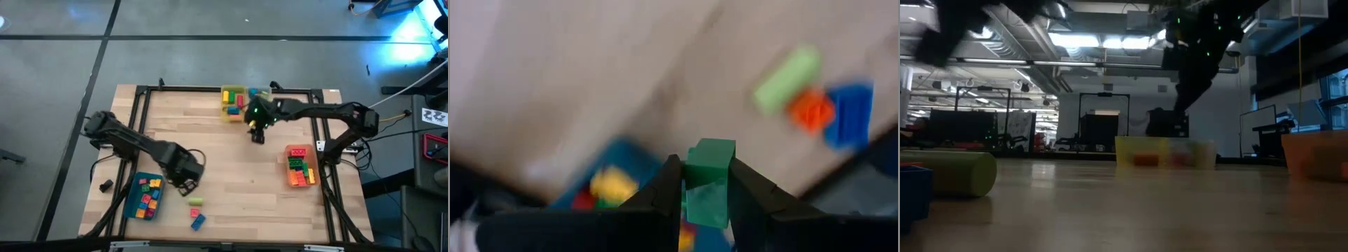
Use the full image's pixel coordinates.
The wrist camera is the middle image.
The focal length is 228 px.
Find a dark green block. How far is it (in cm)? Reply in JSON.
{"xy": [710, 183], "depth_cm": 9.7}
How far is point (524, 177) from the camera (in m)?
0.26
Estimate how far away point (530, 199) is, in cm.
27.9
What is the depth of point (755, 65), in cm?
21.4
